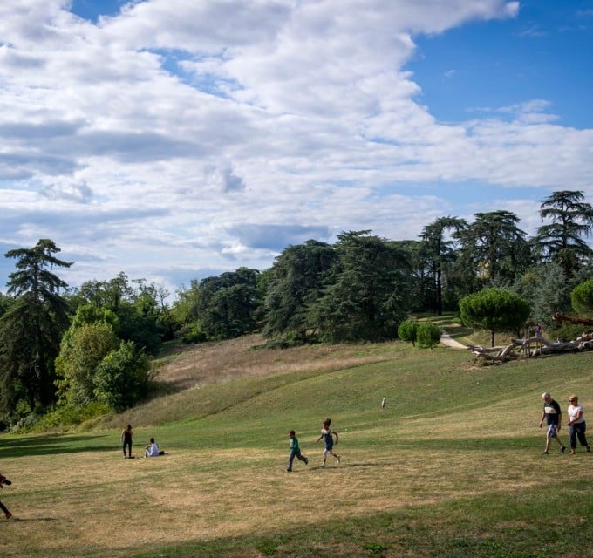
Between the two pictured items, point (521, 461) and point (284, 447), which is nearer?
point (521, 461)

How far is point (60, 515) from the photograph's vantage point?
17906 millimetres

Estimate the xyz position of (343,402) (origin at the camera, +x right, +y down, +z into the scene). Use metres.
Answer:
(3.27, 8.65, 45.03)

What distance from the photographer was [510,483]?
17.2 metres

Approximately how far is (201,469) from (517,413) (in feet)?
52.5

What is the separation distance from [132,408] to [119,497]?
41607 mm

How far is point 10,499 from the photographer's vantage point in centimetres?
2073

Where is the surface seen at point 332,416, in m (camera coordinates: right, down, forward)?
(2.32, 8.80, 41.16)

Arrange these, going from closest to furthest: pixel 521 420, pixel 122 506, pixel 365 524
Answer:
pixel 365 524
pixel 122 506
pixel 521 420

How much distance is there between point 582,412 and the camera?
2056 cm

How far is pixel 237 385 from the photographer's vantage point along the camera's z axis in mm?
55250

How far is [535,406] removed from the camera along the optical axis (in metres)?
32.9

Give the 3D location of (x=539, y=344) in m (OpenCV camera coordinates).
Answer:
(19.49, 5.28, 51.56)

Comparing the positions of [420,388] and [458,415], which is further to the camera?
[420,388]

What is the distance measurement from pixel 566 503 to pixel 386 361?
141ft

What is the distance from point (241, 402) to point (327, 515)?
115 feet

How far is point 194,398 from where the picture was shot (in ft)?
178

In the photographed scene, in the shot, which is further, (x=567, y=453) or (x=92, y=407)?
(x=92, y=407)

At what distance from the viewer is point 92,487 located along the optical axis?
880 inches

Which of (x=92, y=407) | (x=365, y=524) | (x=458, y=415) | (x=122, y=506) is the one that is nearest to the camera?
(x=365, y=524)

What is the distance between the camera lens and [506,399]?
3750 cm

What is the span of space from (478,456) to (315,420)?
63.9 feet

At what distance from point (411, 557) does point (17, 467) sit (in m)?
24.5
